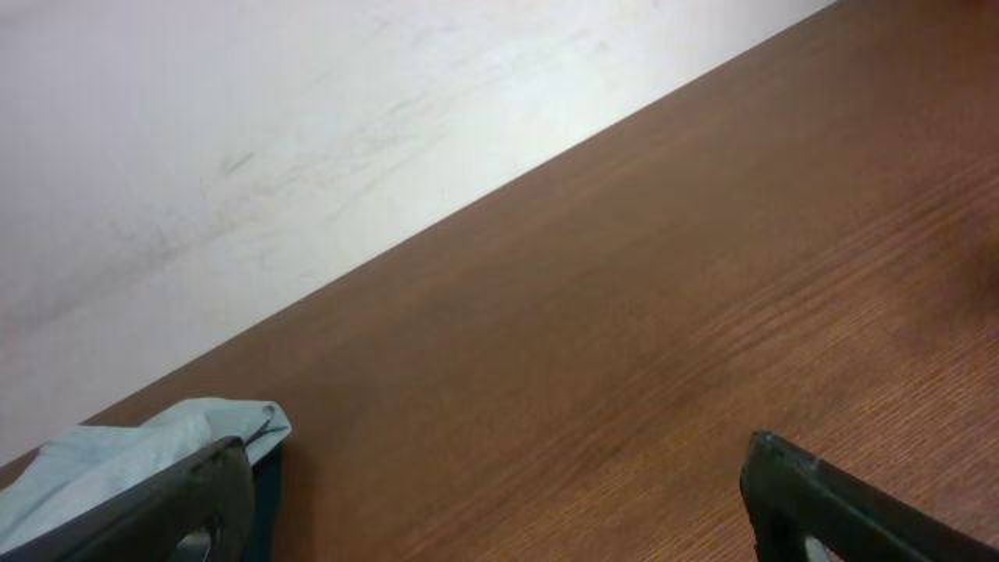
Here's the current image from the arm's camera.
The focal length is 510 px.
**Are my finger tips less than 5 inches off from the cloth located at (x=119, y=462)? True or false?**
False

